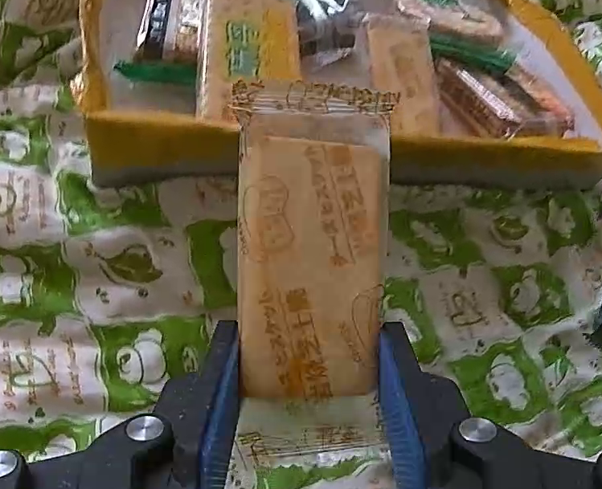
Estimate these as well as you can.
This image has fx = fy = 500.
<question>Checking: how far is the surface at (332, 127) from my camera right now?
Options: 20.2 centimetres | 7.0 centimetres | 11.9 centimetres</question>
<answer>11.9 centimetres</answer>
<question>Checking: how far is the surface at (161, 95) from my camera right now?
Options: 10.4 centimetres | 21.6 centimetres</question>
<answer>21.6 centimetres</answer>
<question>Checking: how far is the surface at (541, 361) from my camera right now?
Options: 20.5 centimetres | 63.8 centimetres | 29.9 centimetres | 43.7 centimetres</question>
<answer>20.5 centimetres</answer>
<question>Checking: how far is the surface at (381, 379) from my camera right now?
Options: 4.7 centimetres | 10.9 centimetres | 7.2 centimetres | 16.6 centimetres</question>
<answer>10.9 centimetres</answer>
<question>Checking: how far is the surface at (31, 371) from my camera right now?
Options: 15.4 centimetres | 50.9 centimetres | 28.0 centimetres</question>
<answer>15.4 centimetres</answer>
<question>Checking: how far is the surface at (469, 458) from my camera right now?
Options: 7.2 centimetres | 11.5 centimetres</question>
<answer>7.2 centimetres</answer>
